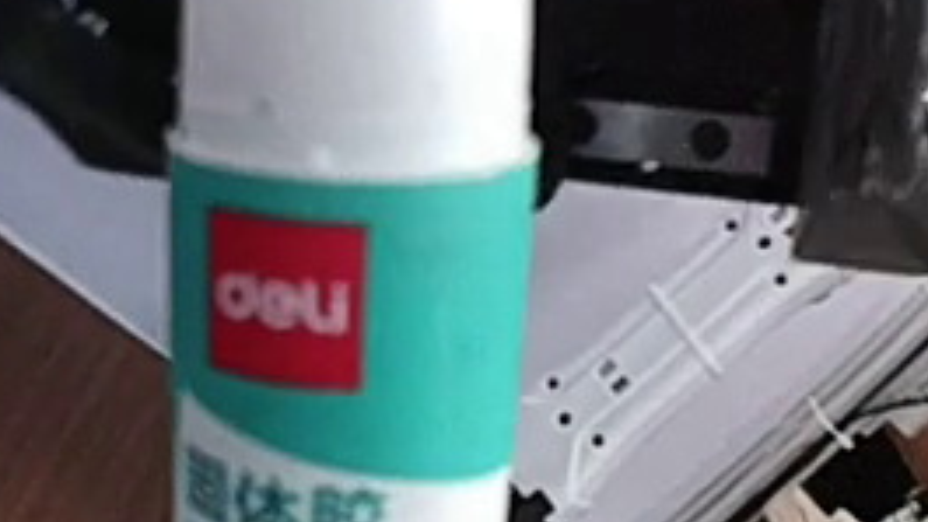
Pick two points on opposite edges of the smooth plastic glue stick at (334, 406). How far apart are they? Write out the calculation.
True span ≈ 2.1 cm
Edges: (176, 406), (516, 406)
Apparent span = 516 - 176 = 340 px
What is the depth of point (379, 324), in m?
0.06
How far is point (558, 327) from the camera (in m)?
0.74
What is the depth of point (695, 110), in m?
0.16
